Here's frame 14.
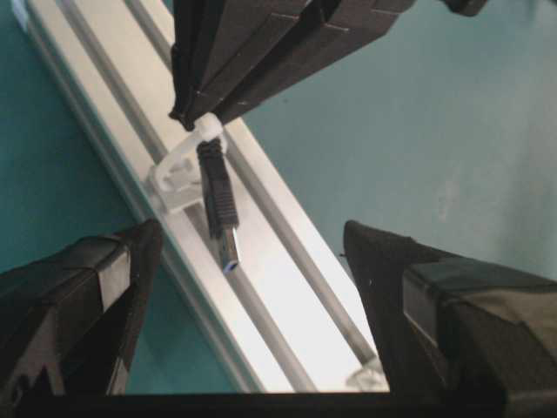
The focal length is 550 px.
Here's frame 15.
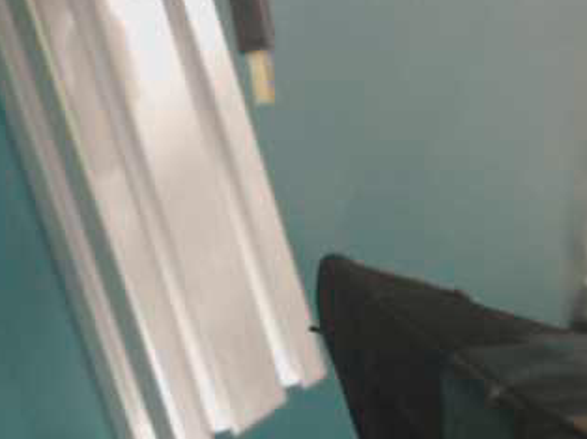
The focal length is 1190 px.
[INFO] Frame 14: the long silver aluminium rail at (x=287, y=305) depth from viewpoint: 0.217 m.
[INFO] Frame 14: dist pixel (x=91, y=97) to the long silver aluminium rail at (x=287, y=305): 0.118 m.
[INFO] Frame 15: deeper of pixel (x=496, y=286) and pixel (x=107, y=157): Pixel (x=496, y=286).
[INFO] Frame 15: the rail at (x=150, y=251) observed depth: 0.315 m.
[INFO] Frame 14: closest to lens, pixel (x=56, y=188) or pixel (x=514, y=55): Pixel (x=56, y=188).
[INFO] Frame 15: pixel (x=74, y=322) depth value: 0.323 m.
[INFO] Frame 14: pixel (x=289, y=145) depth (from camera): 0.281 m.
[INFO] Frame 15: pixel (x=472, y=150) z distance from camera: 0.452 m.
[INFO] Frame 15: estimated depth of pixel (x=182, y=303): 0.319 m.
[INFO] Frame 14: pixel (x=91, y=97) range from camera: 0.232 m.
